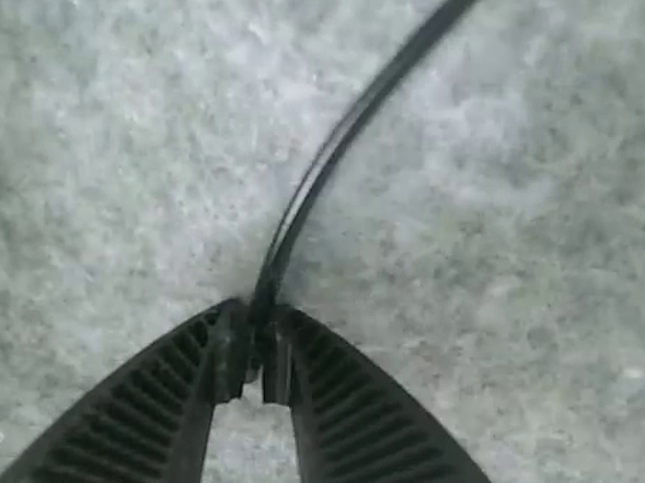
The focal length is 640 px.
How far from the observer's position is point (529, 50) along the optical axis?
0.110 m

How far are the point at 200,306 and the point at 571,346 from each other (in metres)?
0.073

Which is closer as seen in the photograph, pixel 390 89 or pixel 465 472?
pixel 465 472

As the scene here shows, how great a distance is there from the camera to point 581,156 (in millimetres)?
118

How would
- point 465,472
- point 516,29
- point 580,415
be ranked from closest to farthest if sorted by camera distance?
1. point 465,472
2. point 516,29
3. point 580,415

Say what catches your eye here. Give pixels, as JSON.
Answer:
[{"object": "cord", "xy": [403, 64]}]

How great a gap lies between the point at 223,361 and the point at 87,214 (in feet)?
0.121

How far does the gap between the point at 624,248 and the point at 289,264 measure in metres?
0.062

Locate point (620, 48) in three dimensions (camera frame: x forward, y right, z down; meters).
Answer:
(0.111, 0.050, -0.033)

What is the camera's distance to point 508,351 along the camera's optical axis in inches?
5.17

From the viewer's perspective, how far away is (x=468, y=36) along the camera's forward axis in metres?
0.109

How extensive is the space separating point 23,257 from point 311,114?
6.0 cm

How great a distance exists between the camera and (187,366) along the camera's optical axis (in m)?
0.107

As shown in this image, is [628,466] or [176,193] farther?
[628,466]

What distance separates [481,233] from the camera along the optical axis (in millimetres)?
122

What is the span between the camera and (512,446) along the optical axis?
14.0cm

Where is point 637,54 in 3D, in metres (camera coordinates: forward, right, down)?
(0.112, 0.053, -0.032)

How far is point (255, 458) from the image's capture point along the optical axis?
0.449 feet
